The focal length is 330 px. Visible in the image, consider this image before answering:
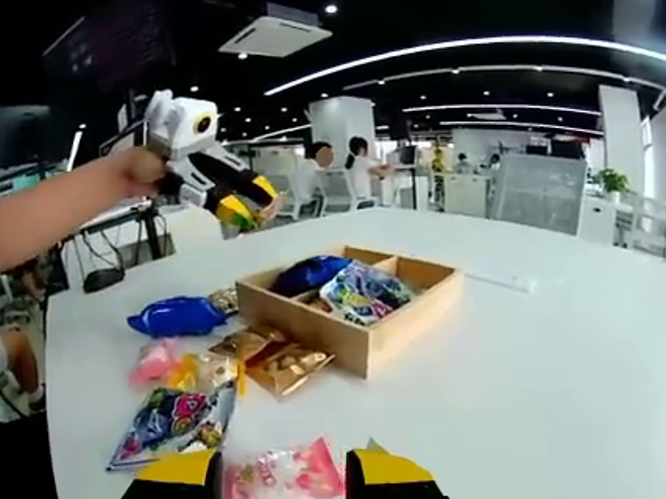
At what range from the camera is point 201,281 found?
0.538 meters

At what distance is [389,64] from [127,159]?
5.350m

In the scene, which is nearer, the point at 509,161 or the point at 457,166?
the point at 509,161

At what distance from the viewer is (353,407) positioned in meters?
0.224

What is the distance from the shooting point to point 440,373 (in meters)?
0.259

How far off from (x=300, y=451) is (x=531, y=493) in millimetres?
148

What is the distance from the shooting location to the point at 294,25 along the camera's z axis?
2712mm

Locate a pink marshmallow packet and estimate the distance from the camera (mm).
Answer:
(278,477), 137 mm

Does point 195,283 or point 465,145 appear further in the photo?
point 465,145

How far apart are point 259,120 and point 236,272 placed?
5.550 meters

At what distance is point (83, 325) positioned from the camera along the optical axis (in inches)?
14.95

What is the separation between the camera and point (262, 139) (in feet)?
18.002

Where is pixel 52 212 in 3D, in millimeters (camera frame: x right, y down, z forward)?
(-343, -64, 299)

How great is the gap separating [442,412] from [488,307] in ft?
0.683

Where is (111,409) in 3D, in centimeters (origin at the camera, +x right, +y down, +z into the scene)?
(-18.9, 13.3, 21.0)

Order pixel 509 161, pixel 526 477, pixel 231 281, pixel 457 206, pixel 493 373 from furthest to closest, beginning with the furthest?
pixel 457 206, pixel 509 161, pixel 231 281, pixel 493 373, pixel 526 477

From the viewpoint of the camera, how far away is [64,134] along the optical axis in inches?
47.97

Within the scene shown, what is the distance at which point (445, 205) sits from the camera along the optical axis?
5340 mm
